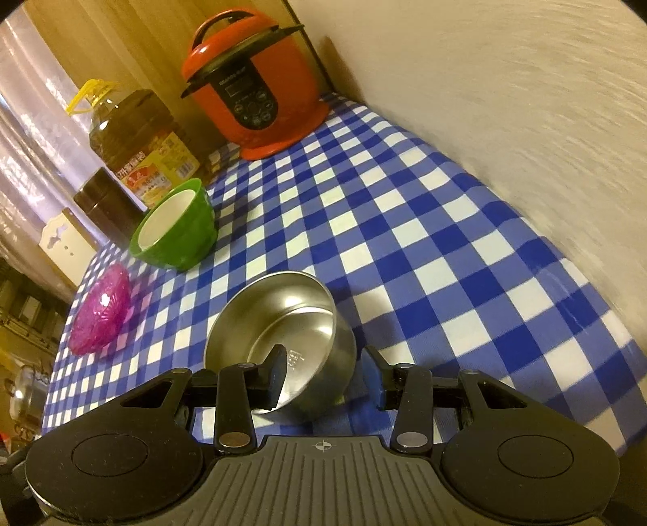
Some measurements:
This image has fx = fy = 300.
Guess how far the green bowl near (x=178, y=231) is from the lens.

13.6 inches

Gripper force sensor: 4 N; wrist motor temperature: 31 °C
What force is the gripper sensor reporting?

The gripper force sensor reports 4 N.

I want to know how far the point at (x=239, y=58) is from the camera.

14.2 inches

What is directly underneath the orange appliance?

A checked tablecloth

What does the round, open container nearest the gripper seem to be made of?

Shiny metal

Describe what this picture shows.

A black two-fingered gripper reaches toward a metal bowl on a table with a blue and white checked cloth, with a green bowl, a pink dish, a large bottle of dark liquid and an orange cooker also on the table.

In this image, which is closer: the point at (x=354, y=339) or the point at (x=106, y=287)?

the point at (x=354, y=339)

